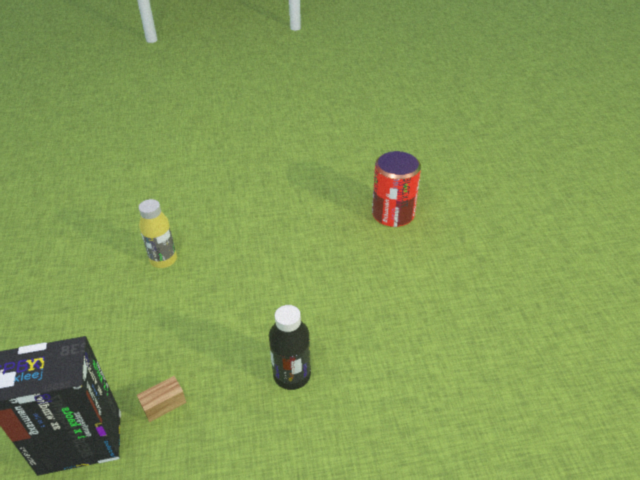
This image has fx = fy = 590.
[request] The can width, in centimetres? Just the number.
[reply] 7.1
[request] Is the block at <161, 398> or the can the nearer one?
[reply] block
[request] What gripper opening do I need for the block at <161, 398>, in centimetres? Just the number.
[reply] 3.6
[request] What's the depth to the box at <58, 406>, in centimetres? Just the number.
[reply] 61.4
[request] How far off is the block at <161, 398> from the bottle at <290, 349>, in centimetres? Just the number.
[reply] 17.6
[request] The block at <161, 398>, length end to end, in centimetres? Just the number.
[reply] 5.2
